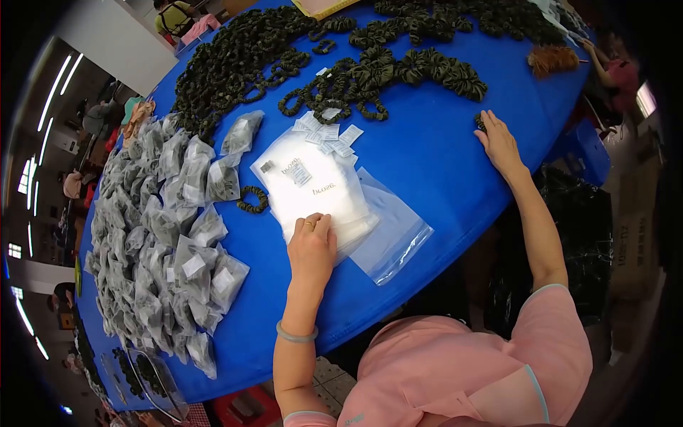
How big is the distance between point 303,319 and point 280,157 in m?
0.327

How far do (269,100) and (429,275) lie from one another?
554 mm

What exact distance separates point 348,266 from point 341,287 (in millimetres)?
41

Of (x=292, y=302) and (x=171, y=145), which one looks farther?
(x=171, y=145)

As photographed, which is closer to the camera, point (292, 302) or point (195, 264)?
point (292, 302)

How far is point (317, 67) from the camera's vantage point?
0.493 meters

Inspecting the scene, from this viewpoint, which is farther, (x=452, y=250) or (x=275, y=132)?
(x=275, y=132)

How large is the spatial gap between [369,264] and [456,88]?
445 mm

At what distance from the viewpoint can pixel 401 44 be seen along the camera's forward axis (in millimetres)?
461

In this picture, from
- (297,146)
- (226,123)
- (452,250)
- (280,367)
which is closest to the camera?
(280,367)

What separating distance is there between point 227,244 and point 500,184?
0.596 meters

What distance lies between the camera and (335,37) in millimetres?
506

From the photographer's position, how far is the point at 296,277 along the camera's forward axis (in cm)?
32.2

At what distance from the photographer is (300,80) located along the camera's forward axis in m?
0.495

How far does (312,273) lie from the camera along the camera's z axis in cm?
31.2

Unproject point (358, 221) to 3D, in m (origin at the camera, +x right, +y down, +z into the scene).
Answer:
(0.033, 0.008, 0.382)

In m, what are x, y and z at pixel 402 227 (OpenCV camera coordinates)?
(0.110, 0.020, 0.372)

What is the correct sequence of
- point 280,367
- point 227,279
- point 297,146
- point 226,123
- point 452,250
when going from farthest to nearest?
point 226,123 > point 297,146 > point 227,279 > point 452,250 > point 280,367

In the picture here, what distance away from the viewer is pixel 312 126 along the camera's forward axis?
0.443 metres

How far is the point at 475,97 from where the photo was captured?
1.247ft

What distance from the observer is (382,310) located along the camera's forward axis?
361 millimetres

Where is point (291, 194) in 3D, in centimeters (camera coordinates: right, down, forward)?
(-9.5, -4.3, 42.4)

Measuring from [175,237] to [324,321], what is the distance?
1.284ft
